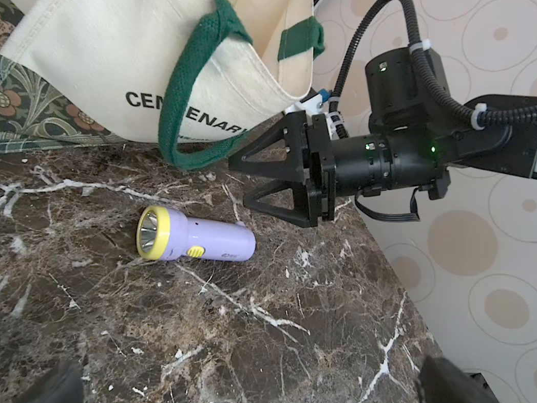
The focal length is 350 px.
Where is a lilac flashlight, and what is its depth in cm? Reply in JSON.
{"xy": [196, 242], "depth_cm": 32.2}
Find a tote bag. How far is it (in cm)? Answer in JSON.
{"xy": [125, 24], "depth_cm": 22.4}
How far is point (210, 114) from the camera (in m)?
0.263
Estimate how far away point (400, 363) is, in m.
0.462
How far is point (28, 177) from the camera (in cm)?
29.6
